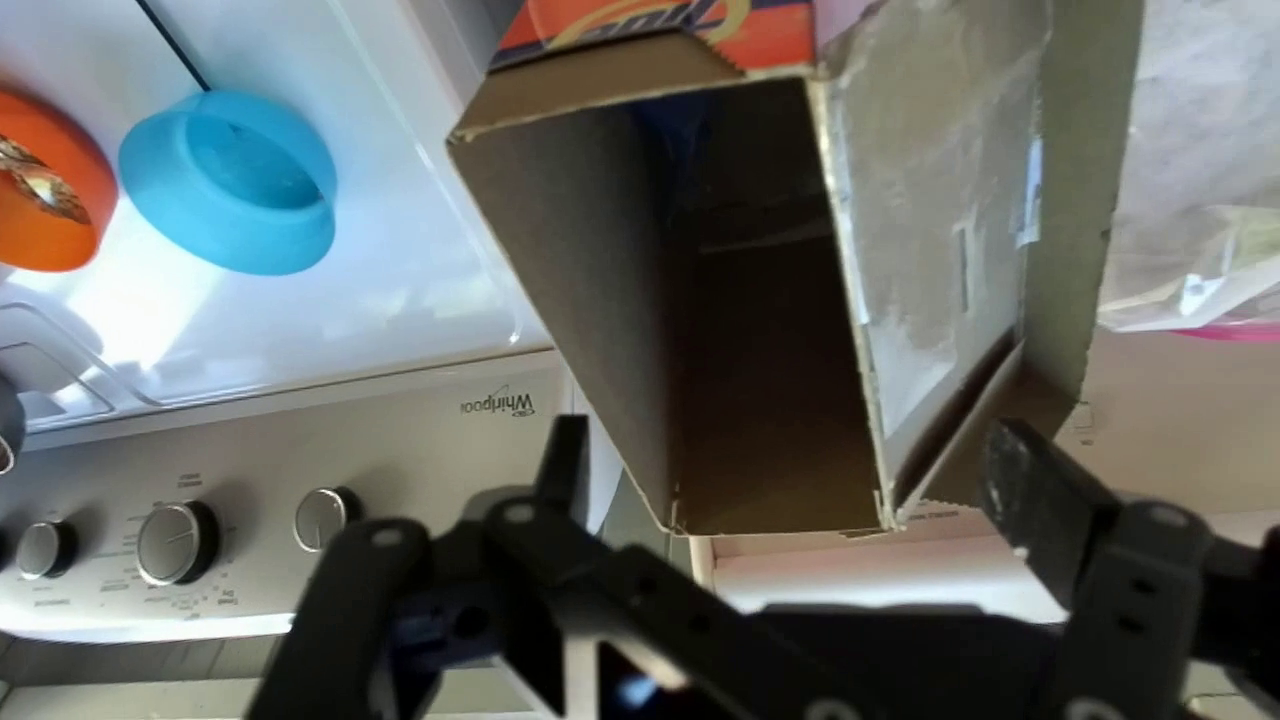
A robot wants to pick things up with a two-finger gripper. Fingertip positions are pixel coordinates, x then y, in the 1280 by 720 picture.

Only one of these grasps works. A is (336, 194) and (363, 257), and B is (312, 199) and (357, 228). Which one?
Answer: B

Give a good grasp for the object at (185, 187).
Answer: [[201, 79], [204, 125]]

